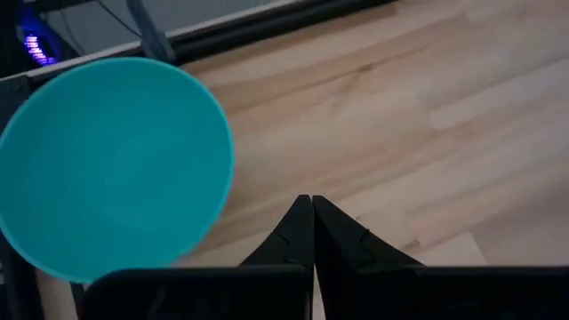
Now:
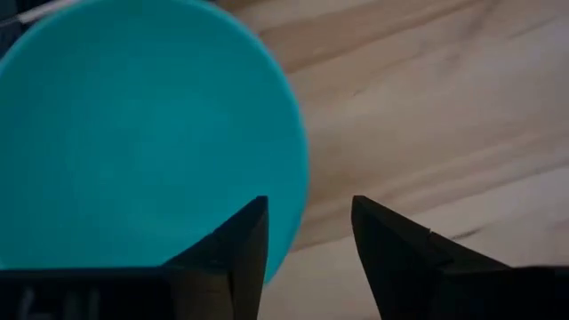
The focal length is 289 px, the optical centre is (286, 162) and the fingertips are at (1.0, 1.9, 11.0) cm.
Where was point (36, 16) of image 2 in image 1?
[46, 77]
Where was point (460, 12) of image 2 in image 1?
[338, 79]
